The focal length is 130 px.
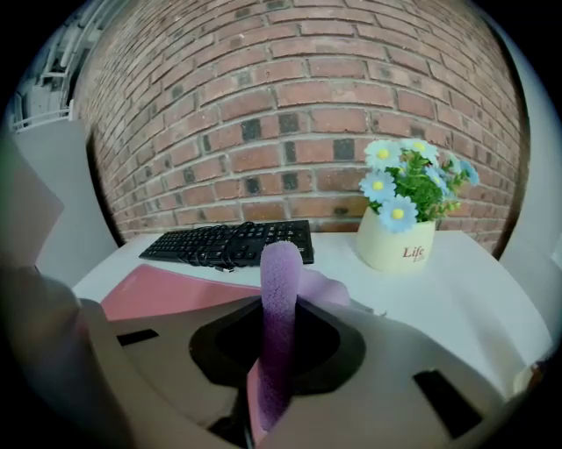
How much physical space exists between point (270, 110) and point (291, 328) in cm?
32.8

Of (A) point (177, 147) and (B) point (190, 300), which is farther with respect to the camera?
(A) point (177, 147)

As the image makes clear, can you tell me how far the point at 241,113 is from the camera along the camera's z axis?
214 millimetres

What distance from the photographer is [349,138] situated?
0.688 feet

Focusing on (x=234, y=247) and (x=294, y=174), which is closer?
(x=234, y=247)

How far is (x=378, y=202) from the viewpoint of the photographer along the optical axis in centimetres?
11.2

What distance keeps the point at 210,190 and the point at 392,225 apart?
1.195ft

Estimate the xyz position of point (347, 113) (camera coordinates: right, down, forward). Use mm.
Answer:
(124, -218, 187)

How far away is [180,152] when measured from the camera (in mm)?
266

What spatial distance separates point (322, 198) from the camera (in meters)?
0.28

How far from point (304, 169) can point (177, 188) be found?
351 millimetres

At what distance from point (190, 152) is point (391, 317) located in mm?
479

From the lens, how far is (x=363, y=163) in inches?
8.93

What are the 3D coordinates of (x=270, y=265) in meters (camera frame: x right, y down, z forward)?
(-0.008, 0.026, 0.094)

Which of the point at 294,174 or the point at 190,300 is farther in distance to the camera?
the point at 294,174

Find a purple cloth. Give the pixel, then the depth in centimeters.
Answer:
(282,298), 8.5 centimeters

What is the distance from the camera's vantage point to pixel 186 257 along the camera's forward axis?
224 mm

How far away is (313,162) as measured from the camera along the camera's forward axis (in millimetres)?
245
